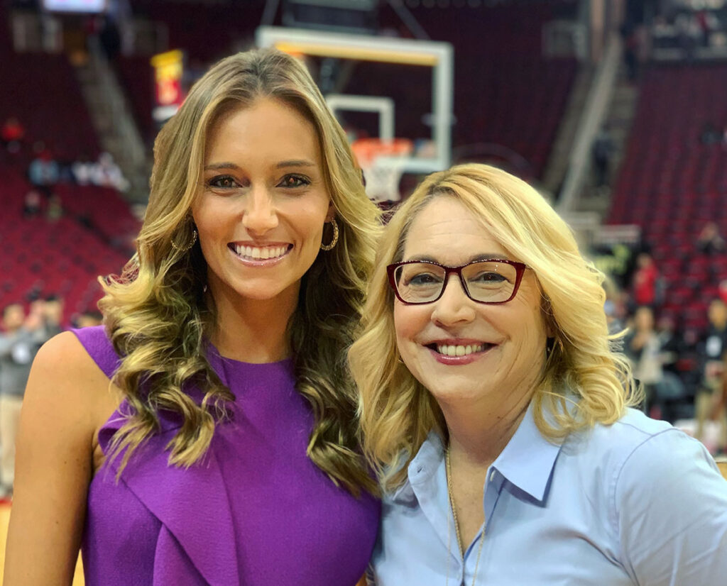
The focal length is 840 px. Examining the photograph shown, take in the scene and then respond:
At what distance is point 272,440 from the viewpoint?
1.63 metres

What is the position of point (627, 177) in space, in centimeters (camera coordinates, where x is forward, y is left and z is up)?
(1354, -425, 186)

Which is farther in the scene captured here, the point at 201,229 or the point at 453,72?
the point at 453,72

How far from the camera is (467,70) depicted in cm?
1641

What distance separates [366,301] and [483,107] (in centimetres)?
1463

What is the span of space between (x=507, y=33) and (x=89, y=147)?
876 centimetres

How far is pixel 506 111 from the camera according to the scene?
51.7ft

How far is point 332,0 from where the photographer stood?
27.0 ft

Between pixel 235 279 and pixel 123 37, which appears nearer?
pixel 235 279

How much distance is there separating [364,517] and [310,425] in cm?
21

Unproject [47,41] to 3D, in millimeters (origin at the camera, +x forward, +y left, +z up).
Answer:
(15867, 5956, 4750)

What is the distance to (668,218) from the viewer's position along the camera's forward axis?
12383 millimetres

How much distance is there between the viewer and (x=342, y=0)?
832cm

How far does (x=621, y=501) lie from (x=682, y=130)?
14265 millimetres

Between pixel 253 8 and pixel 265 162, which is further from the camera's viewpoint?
pixel 253 8

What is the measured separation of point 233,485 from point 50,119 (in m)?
13.8

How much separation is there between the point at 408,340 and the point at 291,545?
0.43 metres

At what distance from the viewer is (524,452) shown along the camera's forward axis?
56.7 inches

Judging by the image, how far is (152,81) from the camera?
51.2ft

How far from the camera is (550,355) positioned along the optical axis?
1.54m

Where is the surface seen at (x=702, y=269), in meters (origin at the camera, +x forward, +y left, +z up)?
(11.00, -4.44, 0.31)
